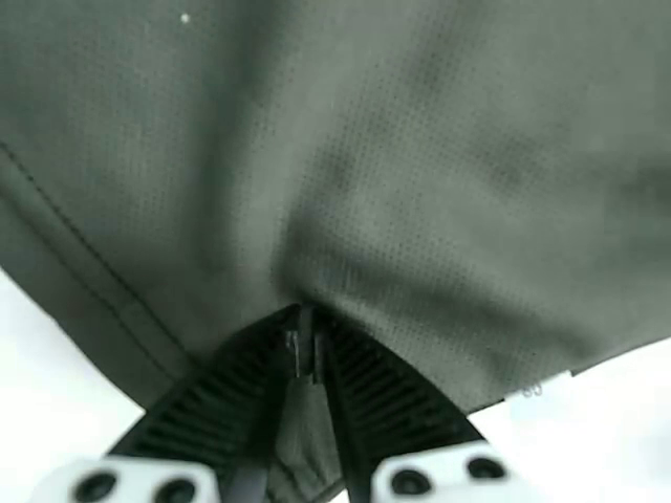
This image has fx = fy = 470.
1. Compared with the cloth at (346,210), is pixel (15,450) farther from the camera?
yes
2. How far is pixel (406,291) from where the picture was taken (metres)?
0.124 metres
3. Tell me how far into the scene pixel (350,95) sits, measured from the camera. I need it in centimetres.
11.0 centimetres
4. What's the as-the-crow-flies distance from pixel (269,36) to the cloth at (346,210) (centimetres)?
4.2 centimetres
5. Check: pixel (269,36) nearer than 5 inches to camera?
yes
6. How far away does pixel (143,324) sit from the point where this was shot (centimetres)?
12.7 centimetres
